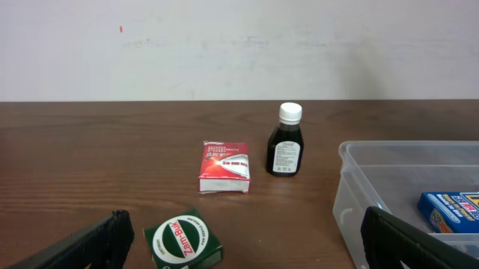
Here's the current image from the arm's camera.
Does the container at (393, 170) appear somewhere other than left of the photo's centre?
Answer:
yes
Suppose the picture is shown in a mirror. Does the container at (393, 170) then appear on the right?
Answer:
no
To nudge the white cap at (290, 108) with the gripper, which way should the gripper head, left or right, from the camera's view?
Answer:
right
